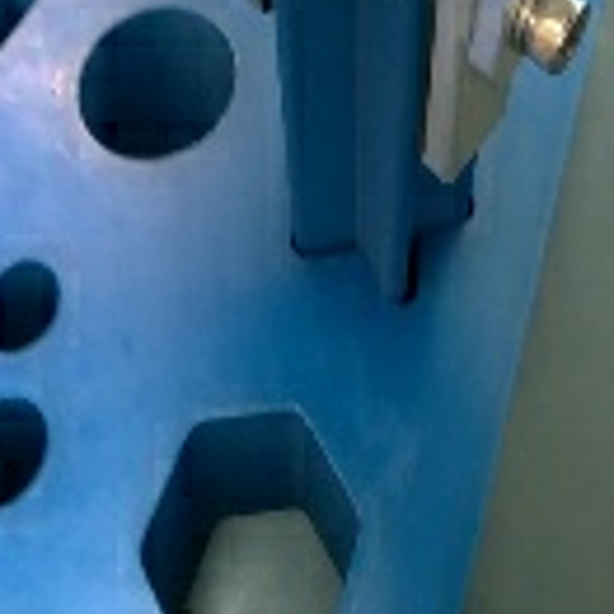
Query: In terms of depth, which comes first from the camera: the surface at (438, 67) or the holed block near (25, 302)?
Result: The surface at (438, 67) is in front.
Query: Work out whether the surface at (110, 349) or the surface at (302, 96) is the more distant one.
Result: Probably the surface at (110, 349).
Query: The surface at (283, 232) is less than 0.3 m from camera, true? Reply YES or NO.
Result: YES.
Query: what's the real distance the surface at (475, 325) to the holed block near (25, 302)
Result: ~0.109 m
